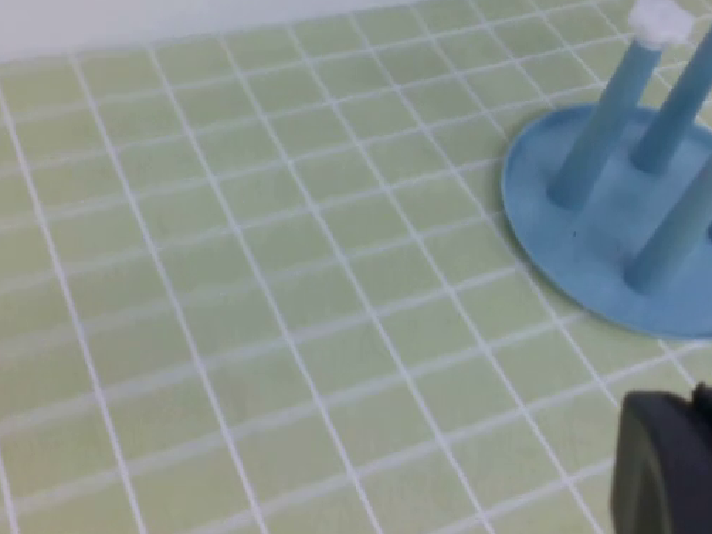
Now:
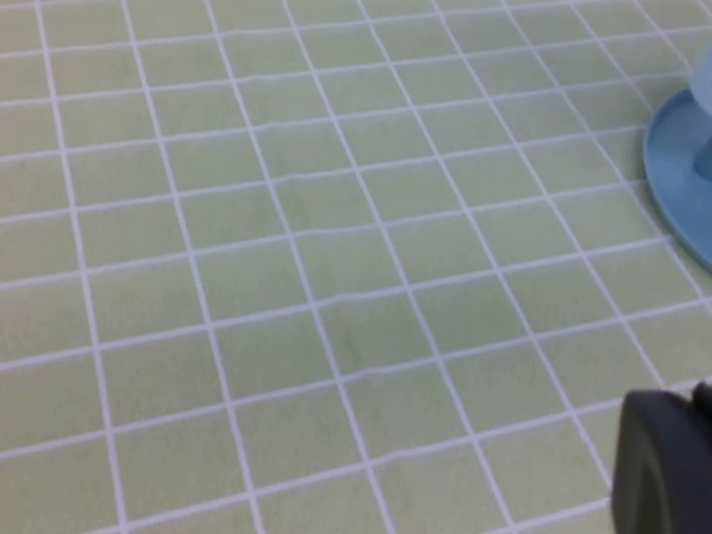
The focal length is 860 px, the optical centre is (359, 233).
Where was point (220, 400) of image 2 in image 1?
[116, 471]
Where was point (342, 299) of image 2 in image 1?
[228, 358]
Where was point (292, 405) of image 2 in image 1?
[185, 468]
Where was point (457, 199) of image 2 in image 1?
[332, 246]
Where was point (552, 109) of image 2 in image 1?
[417, 148]
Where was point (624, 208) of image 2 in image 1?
[485, 240]
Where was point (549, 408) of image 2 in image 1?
[420, 438]
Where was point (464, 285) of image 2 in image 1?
[341, 331]
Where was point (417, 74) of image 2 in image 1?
[290, 124]
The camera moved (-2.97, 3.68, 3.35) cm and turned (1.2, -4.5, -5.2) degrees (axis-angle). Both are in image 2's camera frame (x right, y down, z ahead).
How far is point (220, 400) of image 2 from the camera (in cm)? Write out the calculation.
In image 1: (116, 471)
Lens distortion: small
With the camera's turn undone = (116, 471) rotated by (-1.2, 4.5, 5.2) degrees = (165, 466)
Disparity in y = 466 − 400 = 66 px
Pixels from centre = 466 − 233 = 233 px
Depth = (focal length × move down − pixels from centre × move ahead) / disparity = (860 × 3.68 − 233 × 3.35) / 66 = (3164.8 − 780.55) / 66 = 2384.25 / 66 = 36.1 cm
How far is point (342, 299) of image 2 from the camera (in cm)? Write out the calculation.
In image 1: (228, 358)
Lens distortion: small
With the camera's turn undone = (228, 358) rotated by (-1.2, 4.5, 5.2) degrees = (285, 366)
Disparity in y = 366 − 299 = 67 px
Pixels from centre = 366 − 233 = 133 px
Depth = (focal length × move down − pixels from centre × move ahead) / disparity = (860 × 3.68 − 133 × 3.35) / 67 = (3164.8 − 445.55) / 67 = 2719.25 / 67 = 40.6 cm
